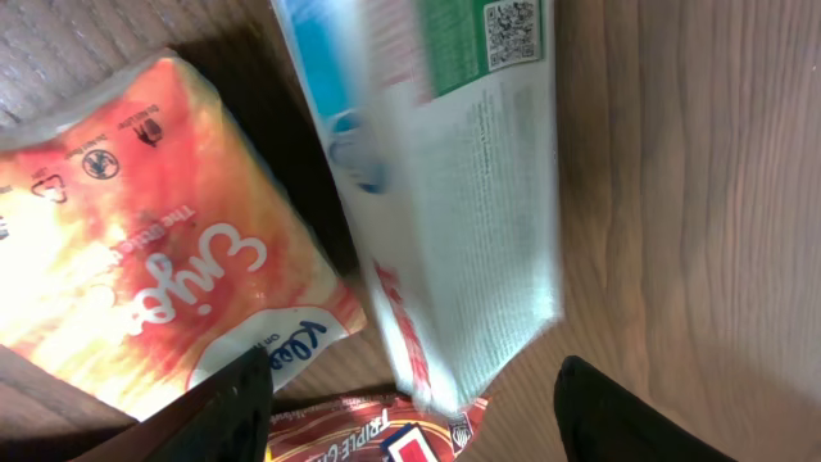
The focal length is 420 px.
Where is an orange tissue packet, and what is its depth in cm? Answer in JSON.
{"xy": [154, 244], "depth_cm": 7.5}
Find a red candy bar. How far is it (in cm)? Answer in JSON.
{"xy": [384, 439], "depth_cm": 14.2}
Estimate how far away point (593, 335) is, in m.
0.19
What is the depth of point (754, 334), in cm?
27.2
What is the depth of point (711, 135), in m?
0.16
